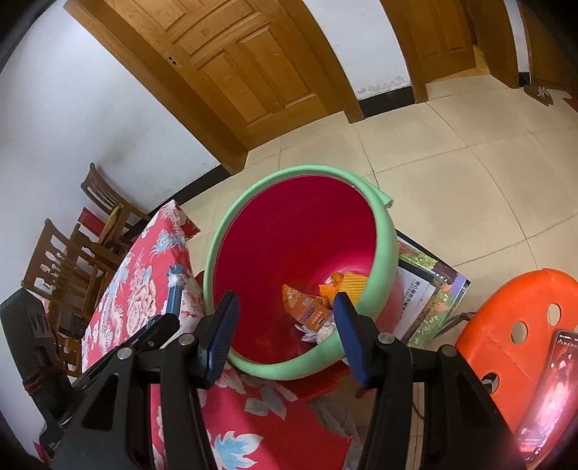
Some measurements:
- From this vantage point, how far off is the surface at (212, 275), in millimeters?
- I'd say 296 millimeters.
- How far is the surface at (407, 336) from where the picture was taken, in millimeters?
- Maybe 325 millimeters.
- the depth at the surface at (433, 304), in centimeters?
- Maybe 32.4 centimeters.
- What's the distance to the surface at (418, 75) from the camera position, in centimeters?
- It's about 81.2 centimeters away.
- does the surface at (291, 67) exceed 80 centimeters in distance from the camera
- Yes
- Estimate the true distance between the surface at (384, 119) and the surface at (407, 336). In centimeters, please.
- Roughly 116.2 centimeters.
